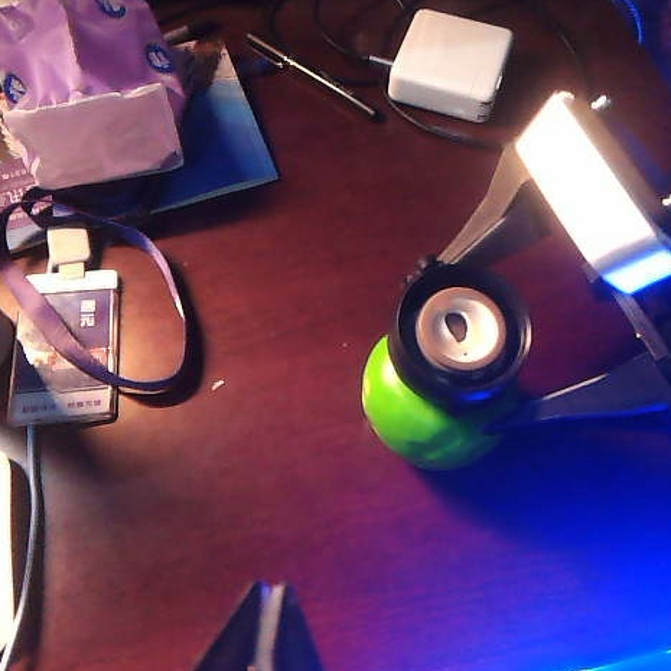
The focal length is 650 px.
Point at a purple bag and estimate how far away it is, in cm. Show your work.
Position in the image: (84, 78)
Edges: (6, 97), (171, 64)
Size in pixels = √((171 − 6)² + (97 − 64)²) = 168 px
True size ≈ 11.0 cm
Depth = focal length × true size / size in pixels = 650 × 11.0 / 168 = 42.6 cm
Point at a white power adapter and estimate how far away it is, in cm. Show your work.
Position in the image: (449, 64)
Edges: (397, 54), (500, 80)
Size in pixels = √((500 − 397)² + (80 − 54)²) = 106 px
True size ≈ 7.9 cm
Depth = focal length × true size / size in pixels = 650 × 7.9 / 106 = 48.4 cm
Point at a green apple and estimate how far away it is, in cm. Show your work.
Position in the image: (416, 416)
Edges: (364, 371), (465, 462)
Size in pixels = √((465 − 364)² + (462 − 371)²) = 136 px
True size ≈ 6.8 cm
Depth = focal length × true size / size in pixels = 650 × 6.8 / 136 = 32.5 cm
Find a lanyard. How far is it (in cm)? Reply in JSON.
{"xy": [62, 345], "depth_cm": 40.4}
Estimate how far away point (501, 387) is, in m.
0.282
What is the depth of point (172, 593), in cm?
34.6
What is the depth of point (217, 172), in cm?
47.3
